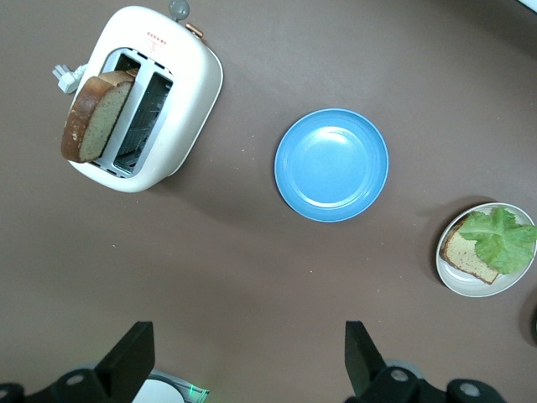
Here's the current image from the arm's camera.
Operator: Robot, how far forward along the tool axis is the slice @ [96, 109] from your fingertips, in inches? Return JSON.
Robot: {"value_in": 7}
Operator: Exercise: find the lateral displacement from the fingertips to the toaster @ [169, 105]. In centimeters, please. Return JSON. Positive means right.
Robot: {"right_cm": -11}
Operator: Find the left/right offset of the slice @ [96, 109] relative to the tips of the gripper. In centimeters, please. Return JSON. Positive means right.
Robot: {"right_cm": -17}
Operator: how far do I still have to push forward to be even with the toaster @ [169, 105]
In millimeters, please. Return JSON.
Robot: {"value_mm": 241}
